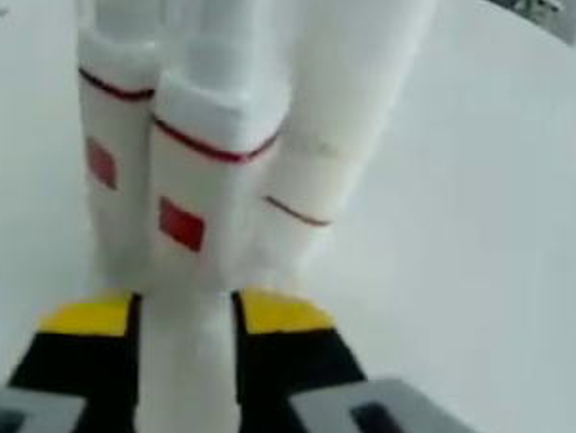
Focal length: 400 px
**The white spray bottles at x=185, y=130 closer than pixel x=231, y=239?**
yep

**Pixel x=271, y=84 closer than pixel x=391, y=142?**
yep

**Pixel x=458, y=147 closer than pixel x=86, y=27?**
nope

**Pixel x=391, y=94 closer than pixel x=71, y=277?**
yep

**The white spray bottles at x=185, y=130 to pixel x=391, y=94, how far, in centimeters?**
~6.5 cm

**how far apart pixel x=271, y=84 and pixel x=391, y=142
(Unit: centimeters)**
~19.0 cm

